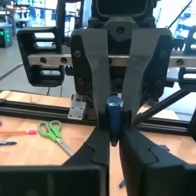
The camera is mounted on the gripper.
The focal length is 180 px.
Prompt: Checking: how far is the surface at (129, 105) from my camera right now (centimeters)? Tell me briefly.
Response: The estimated depth of the surface at (129, 105) from the camera is 10.6 centimeters.

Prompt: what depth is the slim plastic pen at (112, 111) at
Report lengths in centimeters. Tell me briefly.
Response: Measured from the camera, the slim plastic pen at (112, 111) is 9.4 centimeters away.

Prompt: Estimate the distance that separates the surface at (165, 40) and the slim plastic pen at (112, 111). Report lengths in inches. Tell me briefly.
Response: distance from the surface at (165, 40) to the slim plastic pen at (112, 111) is roughly 2.8 inches

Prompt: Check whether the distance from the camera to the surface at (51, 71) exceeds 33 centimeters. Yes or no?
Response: no

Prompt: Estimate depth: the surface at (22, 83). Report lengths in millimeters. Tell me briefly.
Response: From the lens, the surface at (22, 83) is about 2767 millimeters away.

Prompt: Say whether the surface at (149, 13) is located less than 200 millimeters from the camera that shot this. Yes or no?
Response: yes

